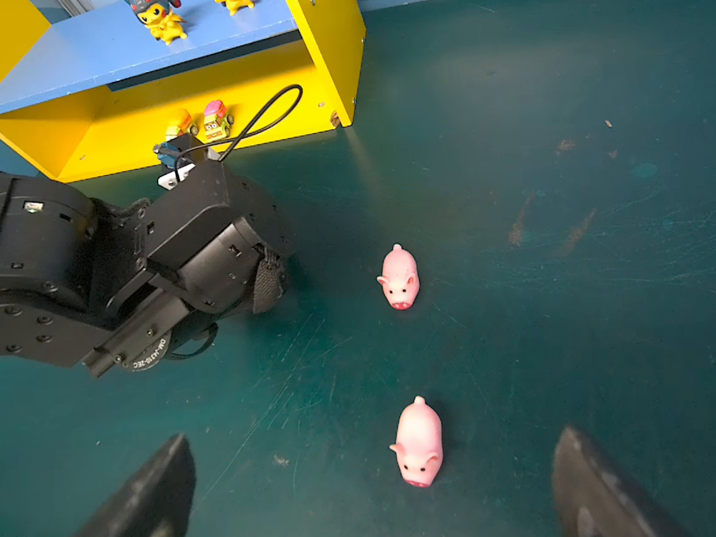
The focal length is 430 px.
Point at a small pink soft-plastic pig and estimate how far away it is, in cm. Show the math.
Pixel: (420, 446)
Edges: (397, 433), (442, 449)
Span in pixels = √((442 - 397)² + (449 - 433)²) = 48 px
Actual span ≈ 3.1 cm
Depth = focal length · actual span / span in pixels = 430 · 3.1 / 48 = 27.8 cm
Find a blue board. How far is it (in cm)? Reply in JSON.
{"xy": [94, 49], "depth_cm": 57.6}
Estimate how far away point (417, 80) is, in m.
0.548
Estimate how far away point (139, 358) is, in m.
0.247
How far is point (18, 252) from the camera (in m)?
0.202
